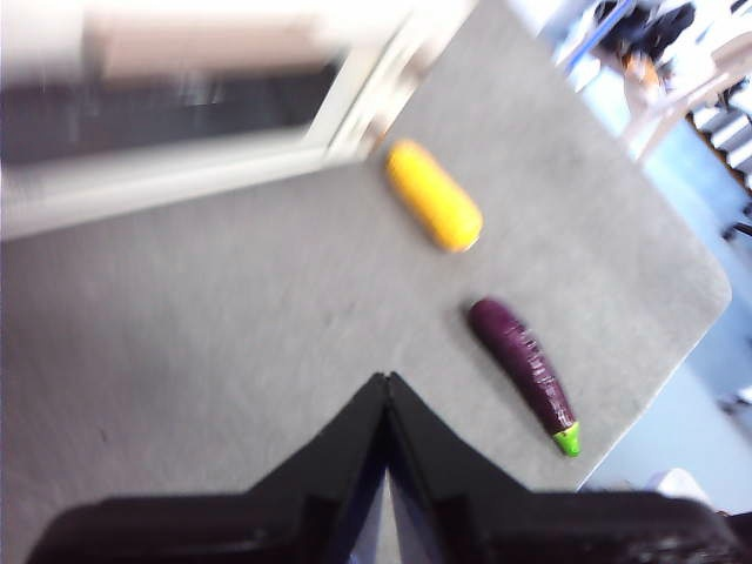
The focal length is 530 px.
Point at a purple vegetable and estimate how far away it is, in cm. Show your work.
Pixel: (525, 366)
Edge pixels: (477, 301), (578, 435)
Span in the image = sqrt((578 - 477)^2 + (435 - 301)^2) = 168 px
Physical span: about 15.7 cm
Distance from the camera = focal length * physical span / span in the image = 530 * 15.7 / 168 = 49.5 cm
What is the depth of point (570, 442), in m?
0.503
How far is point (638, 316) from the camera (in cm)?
67.1
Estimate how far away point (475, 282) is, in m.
0.571
